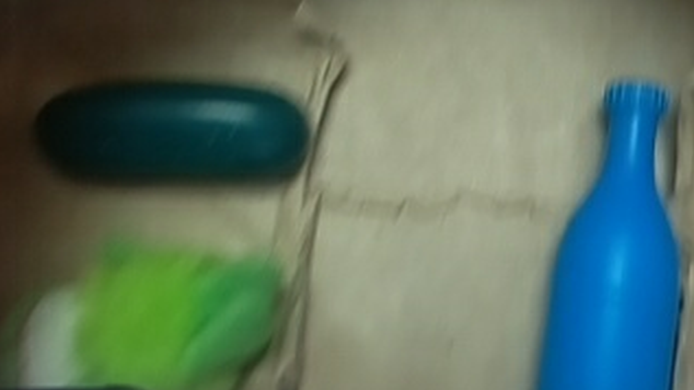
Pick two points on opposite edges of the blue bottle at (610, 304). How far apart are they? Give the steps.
True size: about 3.3 cm
Opposite edges: (547, 296), (680, 313)
Size in the image = sqrt((680 - 547)^2 + (313 - 296)^2) = 134 px
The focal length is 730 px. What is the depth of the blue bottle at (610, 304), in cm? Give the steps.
Distance = focal length * true size / size in the image = 730 * 3.3 / 134 = 18.0 cm
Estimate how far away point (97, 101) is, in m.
0.18
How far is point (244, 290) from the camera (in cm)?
16.3
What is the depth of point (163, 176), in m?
0.19
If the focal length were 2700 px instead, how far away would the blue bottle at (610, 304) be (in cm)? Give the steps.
Distance = focal length * true size / size in the image = 2700 * 3.3 / 134 = 66.5 cm
